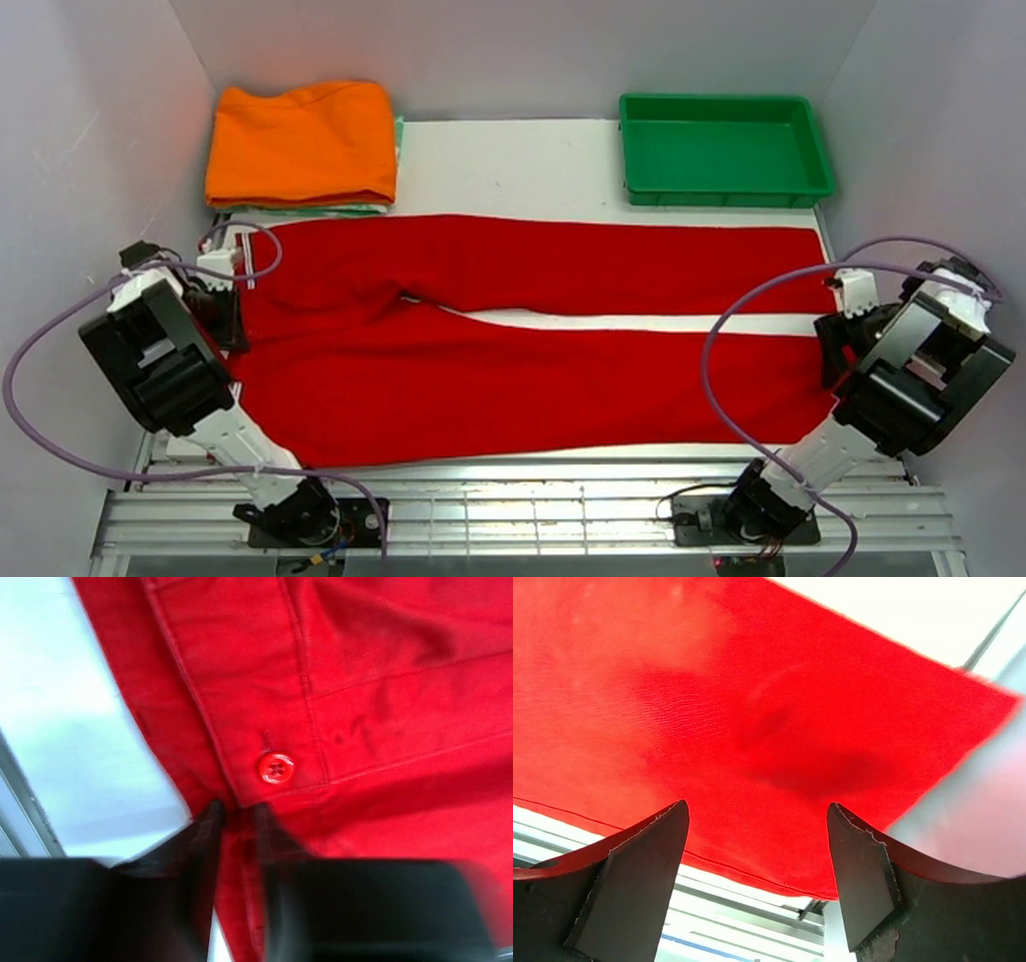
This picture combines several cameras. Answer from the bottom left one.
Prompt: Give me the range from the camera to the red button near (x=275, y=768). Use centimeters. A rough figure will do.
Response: 13 centimetres

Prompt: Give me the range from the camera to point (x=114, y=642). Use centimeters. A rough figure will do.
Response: 10 centimetres

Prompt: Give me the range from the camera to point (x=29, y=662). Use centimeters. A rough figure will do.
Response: 11 centimetres

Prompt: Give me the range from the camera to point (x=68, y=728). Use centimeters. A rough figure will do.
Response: 12 centimetres

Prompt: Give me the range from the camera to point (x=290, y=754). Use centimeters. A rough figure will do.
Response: 13 centimetres

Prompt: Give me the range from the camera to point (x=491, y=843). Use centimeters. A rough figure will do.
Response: 16 centimetres

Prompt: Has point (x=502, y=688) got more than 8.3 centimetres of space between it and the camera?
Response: yes

